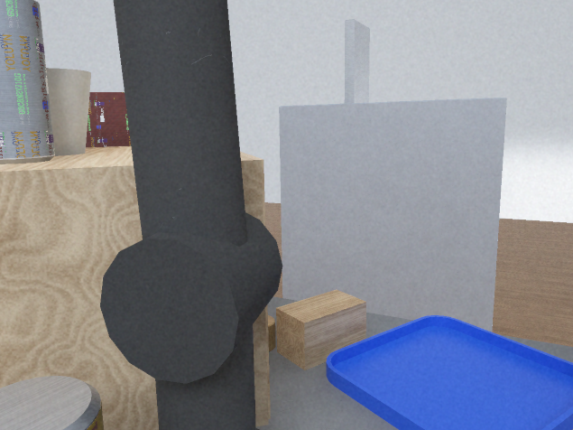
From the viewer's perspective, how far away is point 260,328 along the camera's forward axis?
15.00 inches

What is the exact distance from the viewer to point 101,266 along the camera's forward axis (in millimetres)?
337

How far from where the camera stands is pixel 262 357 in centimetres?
38.6

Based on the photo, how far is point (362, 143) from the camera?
6.140 ft

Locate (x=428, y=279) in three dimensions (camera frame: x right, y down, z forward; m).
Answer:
(0.557, 0.253, 1.867)

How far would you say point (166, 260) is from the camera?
232 mm

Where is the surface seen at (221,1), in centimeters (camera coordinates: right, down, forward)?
(-3.4, -11.1, 23.9)

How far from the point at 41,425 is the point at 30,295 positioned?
0.477 feet

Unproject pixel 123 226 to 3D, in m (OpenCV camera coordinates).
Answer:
(-0.119, 0.008, 0.336)

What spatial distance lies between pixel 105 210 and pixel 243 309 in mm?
153

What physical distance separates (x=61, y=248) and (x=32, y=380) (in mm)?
108

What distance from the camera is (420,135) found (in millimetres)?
1772

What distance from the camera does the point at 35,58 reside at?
1.203 feet

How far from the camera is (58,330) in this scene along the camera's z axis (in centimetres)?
33.7

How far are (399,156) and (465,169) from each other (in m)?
0.242

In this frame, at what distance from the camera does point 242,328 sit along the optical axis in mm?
240

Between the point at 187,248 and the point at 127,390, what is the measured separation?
0.193m
